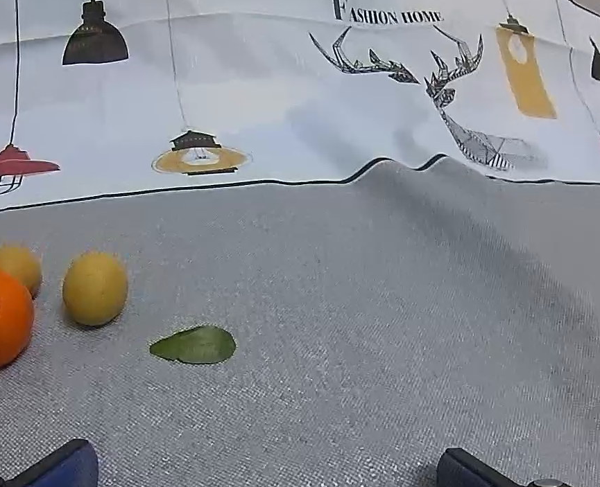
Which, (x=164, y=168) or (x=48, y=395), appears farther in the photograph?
(x=164, y=168)

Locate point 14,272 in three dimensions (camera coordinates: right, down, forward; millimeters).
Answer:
(-117, 8, 191)

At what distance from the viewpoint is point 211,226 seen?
26.4cm

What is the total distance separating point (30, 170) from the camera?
0.320m

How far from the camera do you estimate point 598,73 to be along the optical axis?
58.4 centimetres

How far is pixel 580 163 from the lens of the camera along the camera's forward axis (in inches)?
17.82

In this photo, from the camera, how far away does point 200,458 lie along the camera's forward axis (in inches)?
5.60

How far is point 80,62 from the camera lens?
0.405 m

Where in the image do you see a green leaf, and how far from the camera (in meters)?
[194,345], 0.187 meters

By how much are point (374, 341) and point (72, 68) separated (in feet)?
1.174

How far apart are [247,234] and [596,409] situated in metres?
0.179

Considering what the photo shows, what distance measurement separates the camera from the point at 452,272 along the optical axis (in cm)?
24.3

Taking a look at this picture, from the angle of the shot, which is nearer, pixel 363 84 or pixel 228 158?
pixel 228 158

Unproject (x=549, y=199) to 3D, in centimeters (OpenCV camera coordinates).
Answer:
(18.2, -3.8, 35.2)

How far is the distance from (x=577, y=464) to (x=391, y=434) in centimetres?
6.8

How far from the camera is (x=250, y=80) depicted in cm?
44.3

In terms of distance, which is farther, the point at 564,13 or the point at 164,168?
the point at 564,13

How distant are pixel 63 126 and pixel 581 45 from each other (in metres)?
0.614

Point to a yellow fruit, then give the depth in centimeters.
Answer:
(95, 288), 18.8 centimeters
